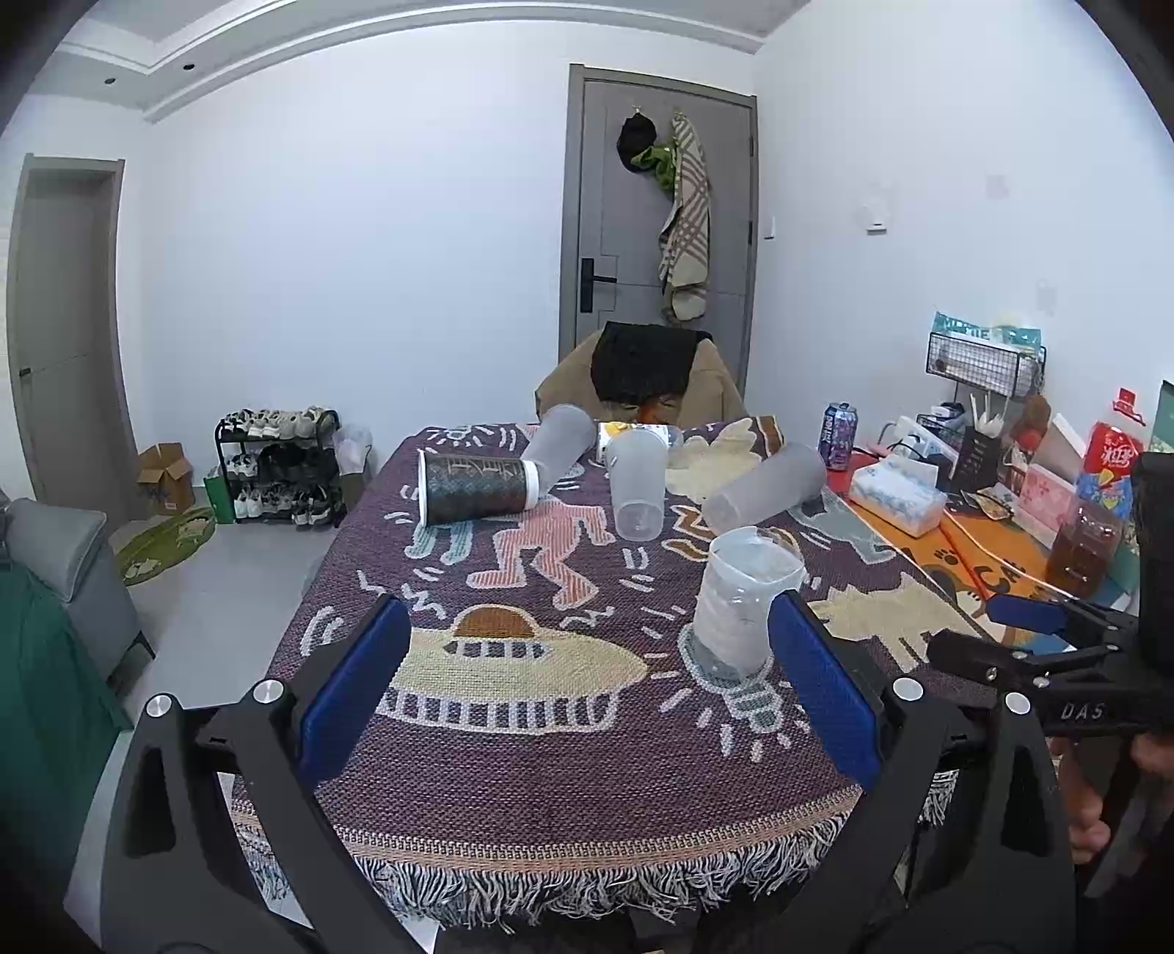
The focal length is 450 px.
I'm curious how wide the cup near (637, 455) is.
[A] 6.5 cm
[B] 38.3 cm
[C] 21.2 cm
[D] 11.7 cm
A
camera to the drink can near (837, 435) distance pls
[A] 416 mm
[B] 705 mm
B
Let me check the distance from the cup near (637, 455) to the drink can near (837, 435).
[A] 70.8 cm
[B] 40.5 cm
B
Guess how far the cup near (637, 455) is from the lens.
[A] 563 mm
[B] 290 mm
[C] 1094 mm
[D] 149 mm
A
